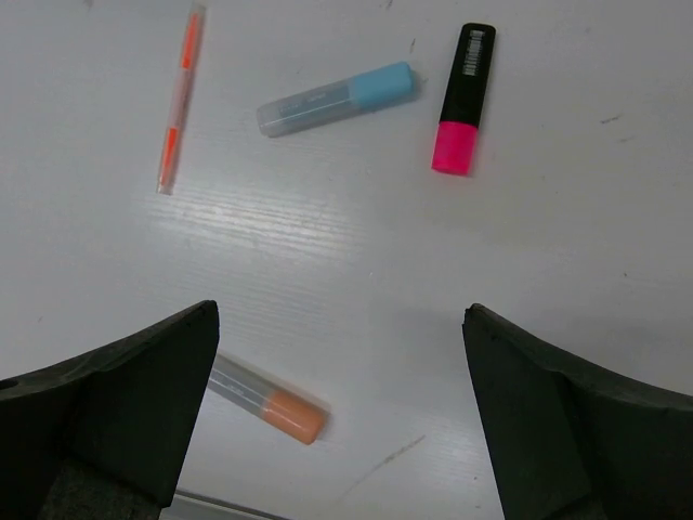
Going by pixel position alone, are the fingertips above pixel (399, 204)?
Nope.
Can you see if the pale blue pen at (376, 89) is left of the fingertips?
Nope.
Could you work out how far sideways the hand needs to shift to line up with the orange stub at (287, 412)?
I'd say 4.4 cm left.
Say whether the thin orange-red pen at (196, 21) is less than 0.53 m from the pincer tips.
Yep.
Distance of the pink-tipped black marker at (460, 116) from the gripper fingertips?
Approximately 19.8 cm.
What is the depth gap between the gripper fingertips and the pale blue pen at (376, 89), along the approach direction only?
Around 20.2 cm to go.
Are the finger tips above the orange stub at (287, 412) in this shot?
Yep.
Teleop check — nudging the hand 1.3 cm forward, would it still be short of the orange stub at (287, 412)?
Yep.
